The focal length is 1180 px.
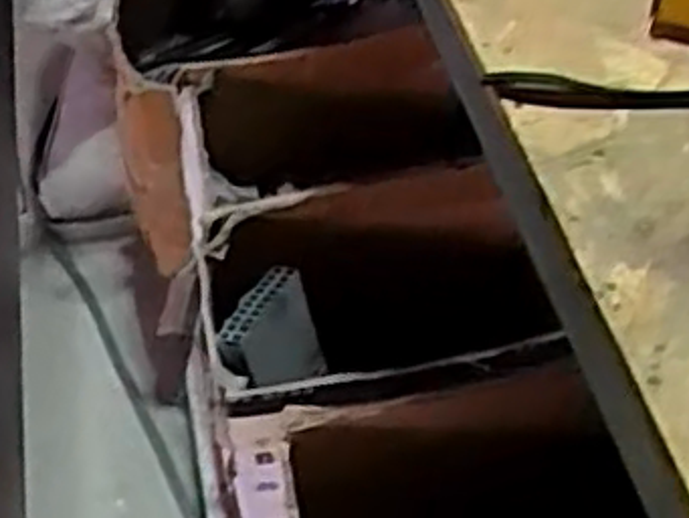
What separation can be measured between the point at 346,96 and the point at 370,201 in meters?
0.208

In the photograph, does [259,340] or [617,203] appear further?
[259,340]

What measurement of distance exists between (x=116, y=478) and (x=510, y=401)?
665 mm

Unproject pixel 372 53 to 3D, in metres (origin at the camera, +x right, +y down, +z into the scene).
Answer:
(0.028, -0.204, 1.174)

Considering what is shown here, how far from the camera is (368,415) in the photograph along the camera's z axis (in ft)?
2.932

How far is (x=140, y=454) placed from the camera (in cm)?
144.8

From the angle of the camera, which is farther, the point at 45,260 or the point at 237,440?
the point at 45,260

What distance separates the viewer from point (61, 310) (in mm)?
1587

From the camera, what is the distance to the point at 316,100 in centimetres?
118.8

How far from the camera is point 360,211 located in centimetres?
103.3

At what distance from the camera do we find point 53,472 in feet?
4.657

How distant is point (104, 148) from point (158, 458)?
17.60 inches

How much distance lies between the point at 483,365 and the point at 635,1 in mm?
424

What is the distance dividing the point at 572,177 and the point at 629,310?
6.6cm

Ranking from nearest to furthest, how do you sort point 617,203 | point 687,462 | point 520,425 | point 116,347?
1. point 687,462
2. point 617,203
3. point 520,425
4. point 116,347

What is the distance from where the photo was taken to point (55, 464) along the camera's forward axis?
4.660ft

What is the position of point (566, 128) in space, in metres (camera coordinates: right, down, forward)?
(0.089, -0.053, 0.487)

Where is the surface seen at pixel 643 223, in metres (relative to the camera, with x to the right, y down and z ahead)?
(0.111, -0.014, 0.454)

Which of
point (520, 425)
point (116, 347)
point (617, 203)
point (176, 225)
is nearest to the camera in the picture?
point (617, 203)

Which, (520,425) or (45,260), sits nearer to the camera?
(520,425)

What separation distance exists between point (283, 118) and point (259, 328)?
0.320 m

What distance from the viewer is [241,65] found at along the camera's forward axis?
1152 mm

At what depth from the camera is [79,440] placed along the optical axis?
1.450m
